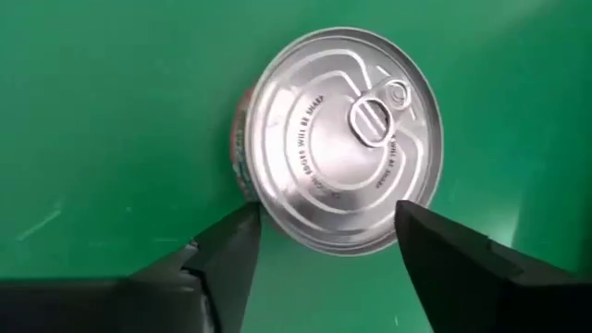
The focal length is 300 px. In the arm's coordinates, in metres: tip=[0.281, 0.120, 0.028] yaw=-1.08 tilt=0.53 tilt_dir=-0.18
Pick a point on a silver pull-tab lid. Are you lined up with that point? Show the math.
Silver pull-tab lid: at (338, 140)
Going straight down, the gripper lands at: (324, 217)
Error right in the picture ≈ 0.004 m
Error up in the picture ≈ 0.029 m
Picture right, in the arm's axes = (cos(yaw), sin(yaw)) = (cos(-1.08), sin(-1.08)) = (0.471, -0.882)
Picture up, in the arm's axes = (-sin(yaw), cos(yaw)) = (0.882, 0.471)
Move = error right · picture right + error up · picture up = 0.004 · (0.471, -0.882) + 0.029 · (0.882, 0.471) = (0.027, 0.010) m
New position = tip + move = (0.281, 0.120) + (0.027, 0.010) = (0.308, 0.130) m
Distance to move = √(0.027² + 0.010²) = 0.029 m
Lined up (within 0.02 m)? 0.029 ≥ 0.02, so no
